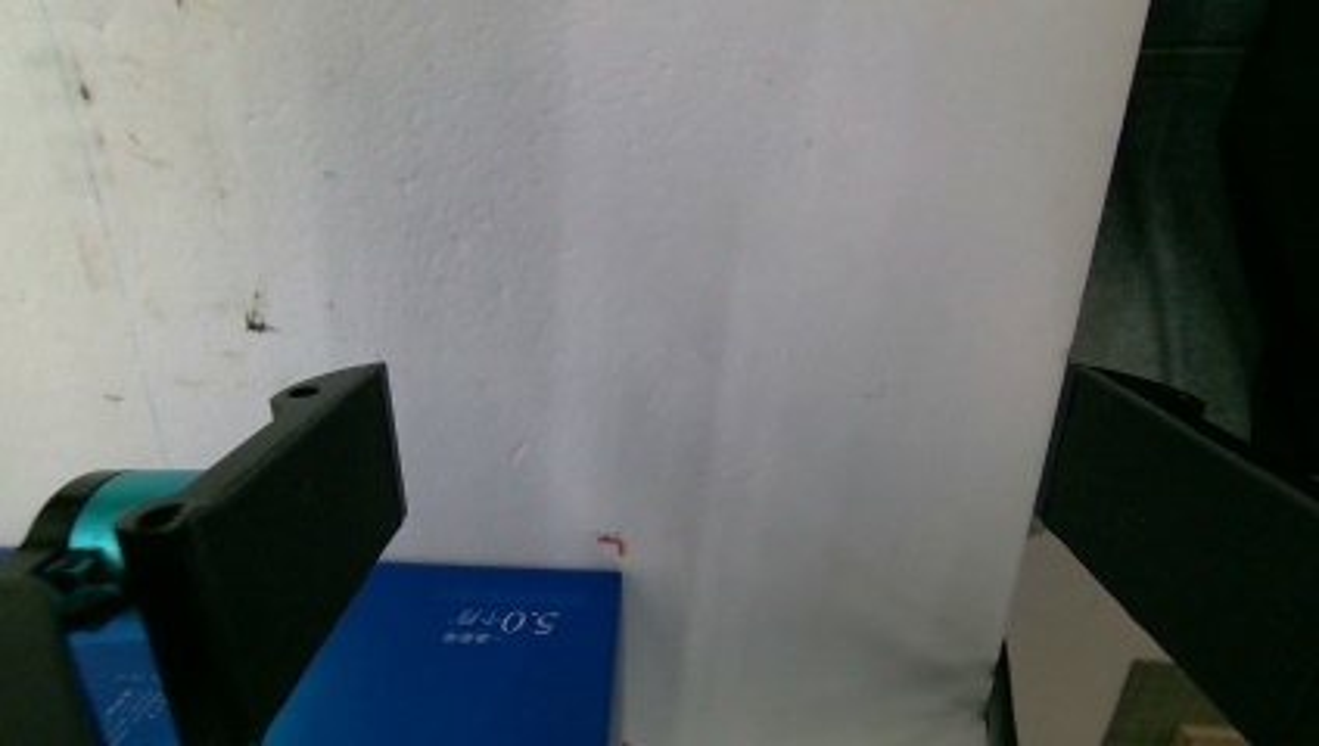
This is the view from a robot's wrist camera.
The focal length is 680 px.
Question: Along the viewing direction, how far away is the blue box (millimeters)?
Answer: 197 millimetres

